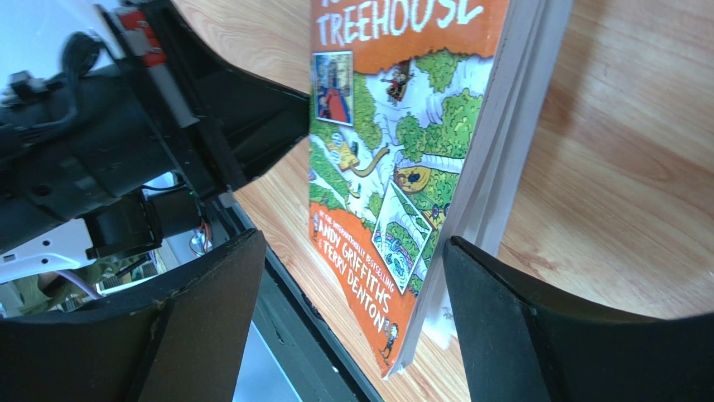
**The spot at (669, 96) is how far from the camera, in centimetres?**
11.7 cm

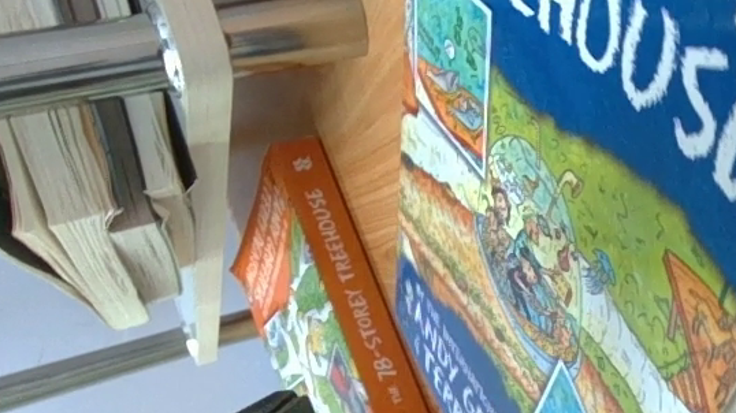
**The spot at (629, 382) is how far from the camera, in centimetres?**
13.7 cm

